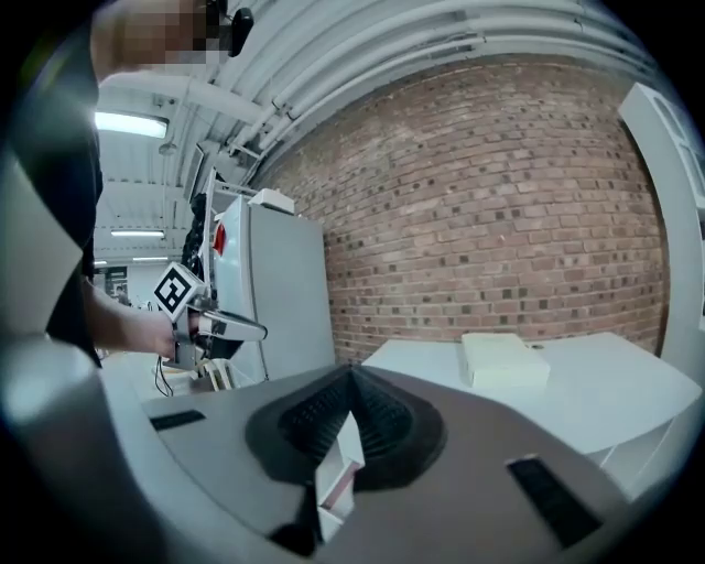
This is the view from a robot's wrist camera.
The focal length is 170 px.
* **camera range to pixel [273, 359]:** 684 mm
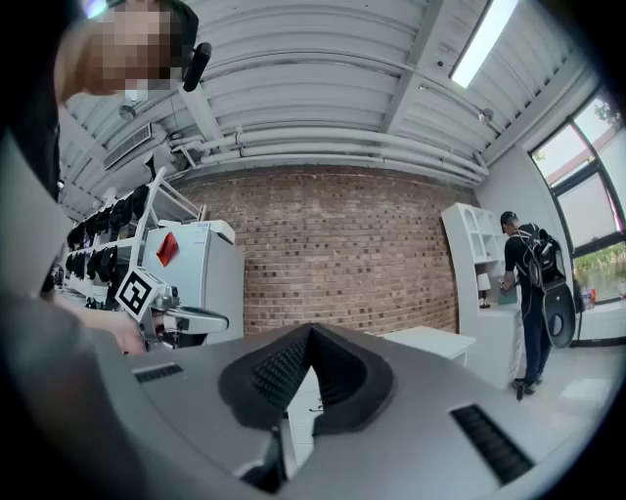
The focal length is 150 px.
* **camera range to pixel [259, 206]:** 1367 mm
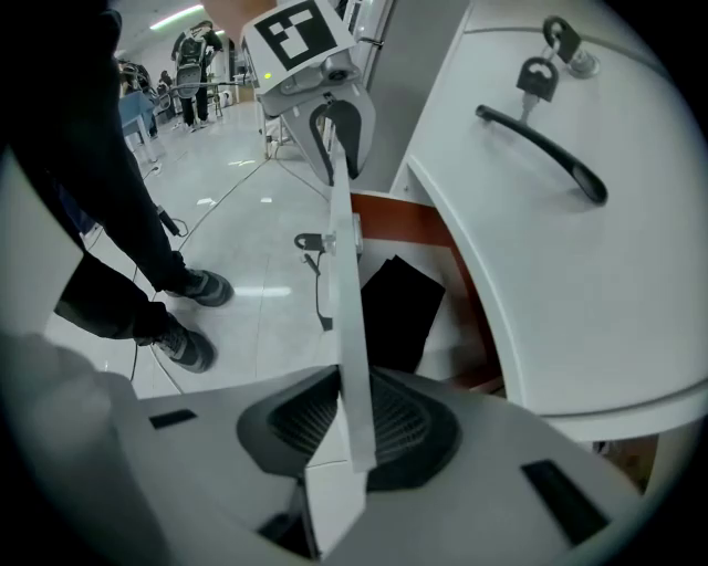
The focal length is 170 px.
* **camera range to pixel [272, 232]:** 619 mm
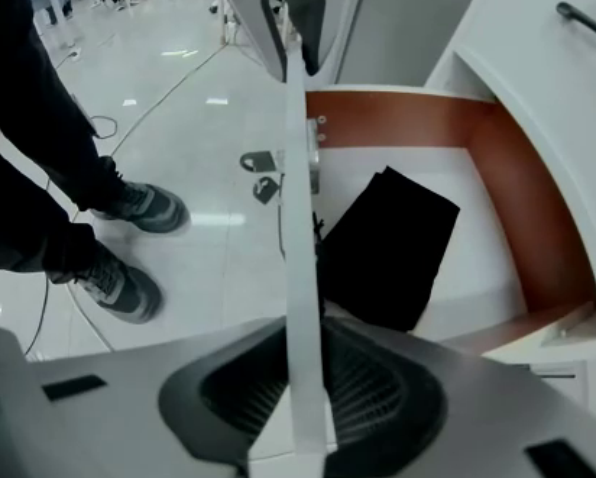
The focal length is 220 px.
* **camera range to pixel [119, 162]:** 545 mm
